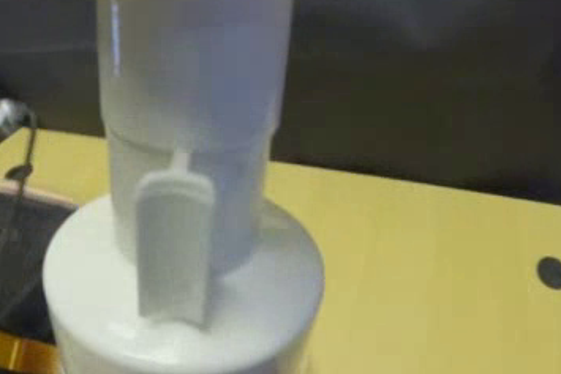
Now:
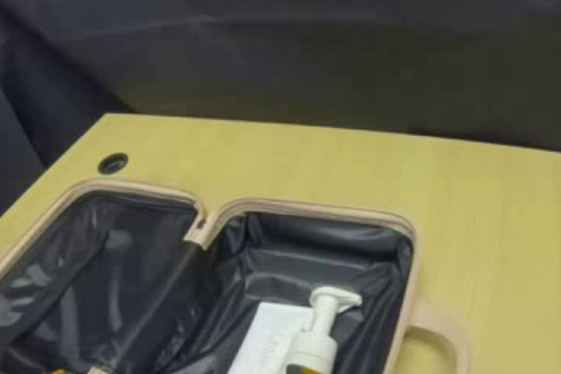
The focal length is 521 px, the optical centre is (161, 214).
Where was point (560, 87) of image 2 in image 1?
[437, 123]
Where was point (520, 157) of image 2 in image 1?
[388, 185]
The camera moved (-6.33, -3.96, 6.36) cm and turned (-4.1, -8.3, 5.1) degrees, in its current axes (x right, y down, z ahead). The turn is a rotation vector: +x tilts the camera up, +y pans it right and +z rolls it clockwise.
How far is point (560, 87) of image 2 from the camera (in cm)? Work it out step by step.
Same point in image 1: (437, 123)
Lens distortion: too large to triangulate
Estimated depth ≈ 53.6 cm
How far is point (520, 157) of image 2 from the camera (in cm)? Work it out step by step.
Same point in image 1: (388, 185)
Lens distortion: too large to triangulate
Estimated depth ≈ 56.1 cm
